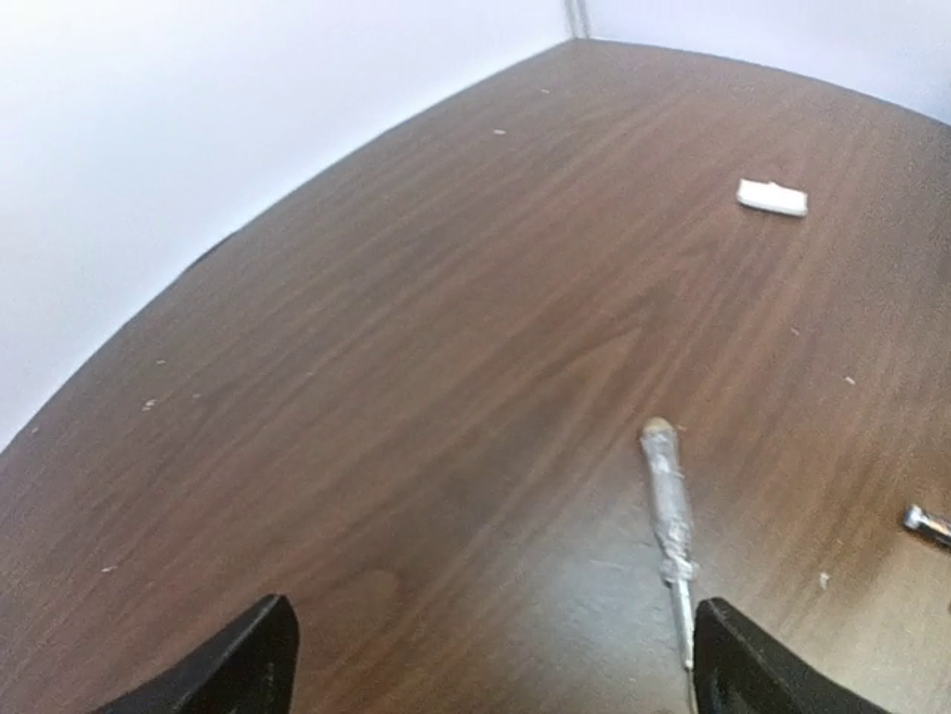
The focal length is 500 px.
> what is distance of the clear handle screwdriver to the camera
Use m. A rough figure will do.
About 0.20 metres.
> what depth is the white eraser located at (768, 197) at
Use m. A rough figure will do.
It's about 0.31 metres away.
